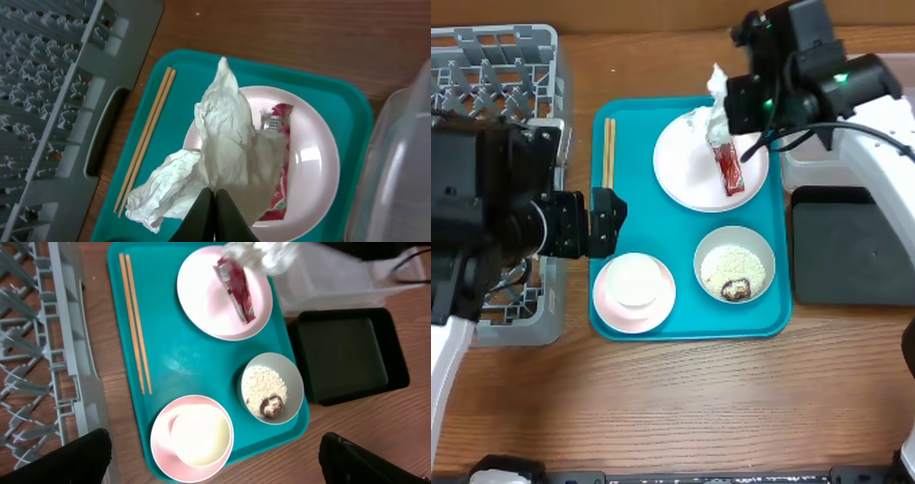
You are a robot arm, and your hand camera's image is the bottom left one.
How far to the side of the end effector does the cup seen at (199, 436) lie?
left by 0.03 metres
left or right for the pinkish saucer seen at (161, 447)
left
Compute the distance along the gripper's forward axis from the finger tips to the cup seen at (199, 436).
0.18 metres
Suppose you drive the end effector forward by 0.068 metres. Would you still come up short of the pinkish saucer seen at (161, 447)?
yes
